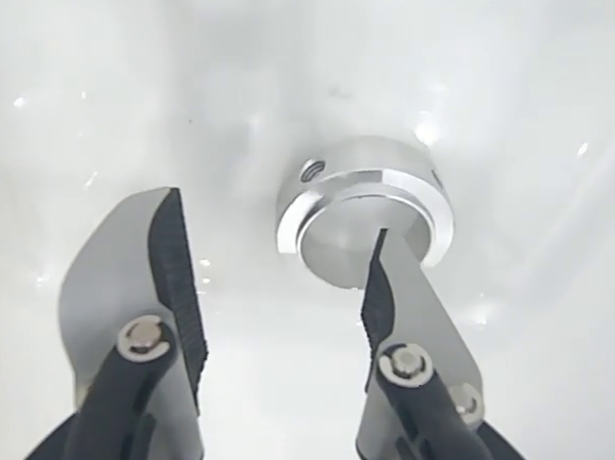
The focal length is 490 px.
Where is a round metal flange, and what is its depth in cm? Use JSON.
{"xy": [362, 186], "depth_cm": 12.5}
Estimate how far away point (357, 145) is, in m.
0.130
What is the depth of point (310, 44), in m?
0.113
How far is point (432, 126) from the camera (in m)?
0.127
